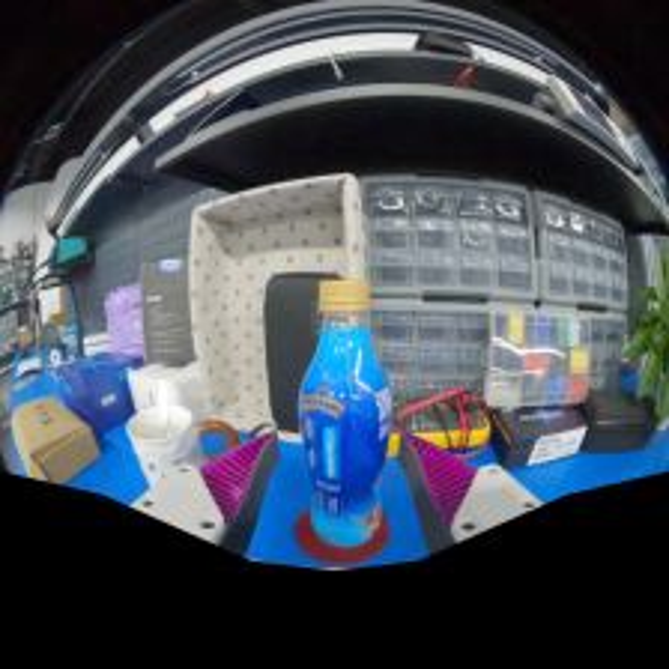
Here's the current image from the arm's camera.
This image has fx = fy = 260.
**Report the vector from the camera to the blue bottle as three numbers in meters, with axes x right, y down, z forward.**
0.005, 0.035, 0.141

